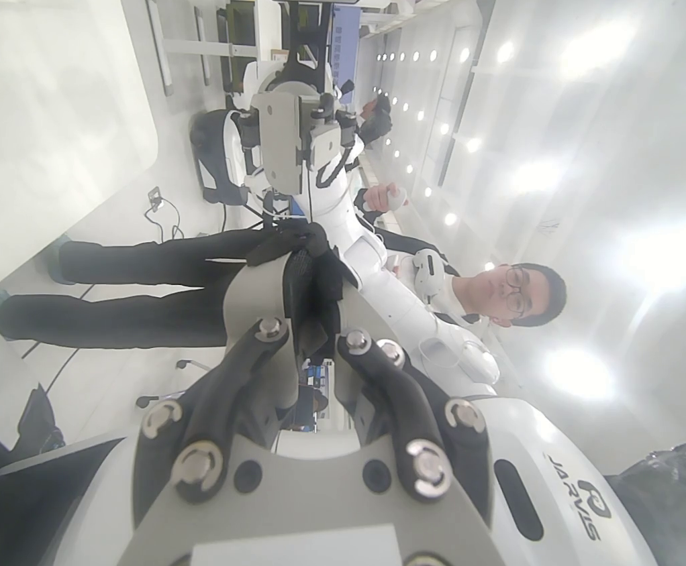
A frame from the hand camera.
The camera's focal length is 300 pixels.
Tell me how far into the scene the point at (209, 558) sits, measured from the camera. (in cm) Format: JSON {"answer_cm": 5.2}
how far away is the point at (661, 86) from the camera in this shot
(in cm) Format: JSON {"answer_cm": 246.4}
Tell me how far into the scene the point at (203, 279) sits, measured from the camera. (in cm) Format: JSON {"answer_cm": 96.1}
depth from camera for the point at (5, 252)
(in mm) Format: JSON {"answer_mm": 264}
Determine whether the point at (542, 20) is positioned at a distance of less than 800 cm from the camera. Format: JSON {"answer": true}
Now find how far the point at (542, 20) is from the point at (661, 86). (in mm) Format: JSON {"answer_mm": 2284}
